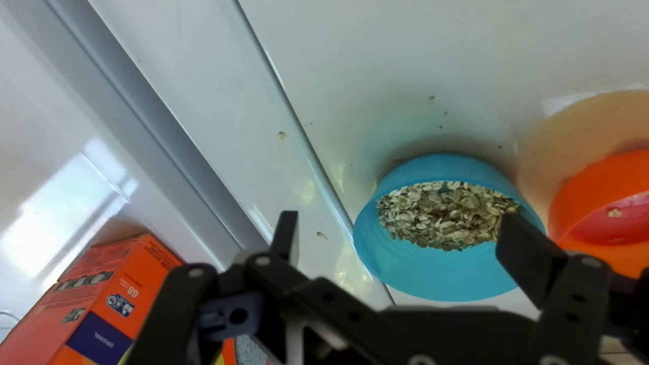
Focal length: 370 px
**Question:** Could you estimate how far the orange box near x=102, y=304 is from the camera?
Options: 12.5 inches | 25.7 inches | 109.7 inches | 53.1 inches
**Answer:** 12.5 inches

**Question:** what is distance of the spot at pixel x=581, y=30 to the camera
Options: 7.4 inches | 18.6 inches | 11.8 inches
**Answer:** 7.4 inches

**Question:** distance from the orange box near x=102, y=304 to the spot at pixel x=153, y=49?
Options: 1.0 inches | 8.6 inches | 4.2 inches | 2.1 inches
**Answer:** 8.6 inches

**Question:** How far into the scene is the spot at pixel x=412, y=212, counting from the camera?
Options: 22.0 inches | 10.7 inches
**Answer:** 10.7 inches

**Question:** Judge whether the spot at pixel x=312, y=114 lies more than 7 inches away from the camera.
Options: Yes | No
**Answer:** Yes

